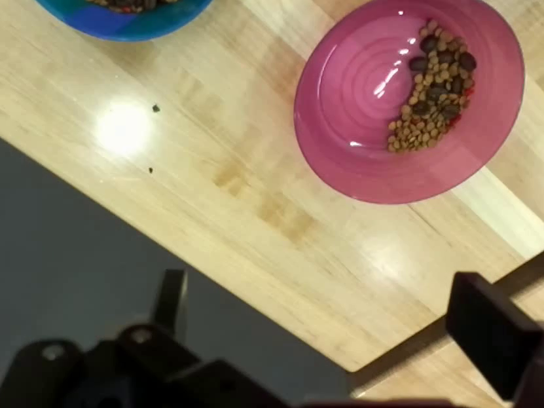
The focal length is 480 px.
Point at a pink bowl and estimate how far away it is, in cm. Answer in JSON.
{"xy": [353, 87], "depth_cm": 30.0}
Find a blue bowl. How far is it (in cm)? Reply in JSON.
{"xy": [115, 27], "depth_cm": 25.3}
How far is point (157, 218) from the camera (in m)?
0.368
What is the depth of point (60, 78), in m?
0.315
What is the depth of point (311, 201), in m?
0.351
